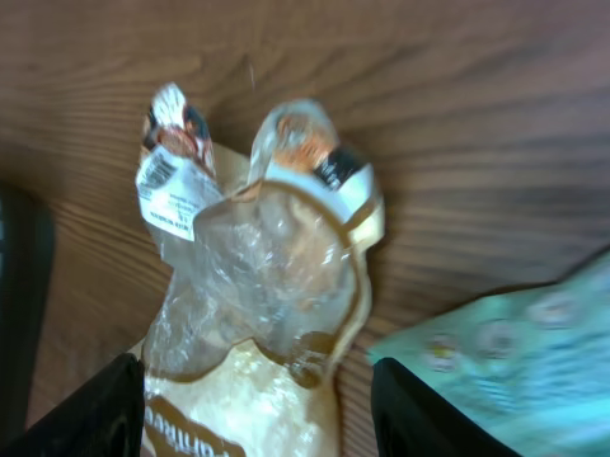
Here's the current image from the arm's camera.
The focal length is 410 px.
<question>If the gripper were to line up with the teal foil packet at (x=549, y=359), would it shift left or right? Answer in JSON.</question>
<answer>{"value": "right"}</answer>
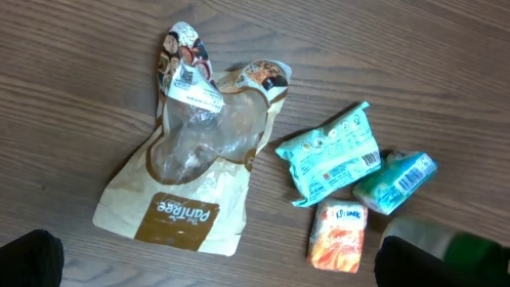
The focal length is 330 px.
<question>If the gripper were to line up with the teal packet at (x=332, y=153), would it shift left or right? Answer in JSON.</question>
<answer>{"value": "right"}</answer>
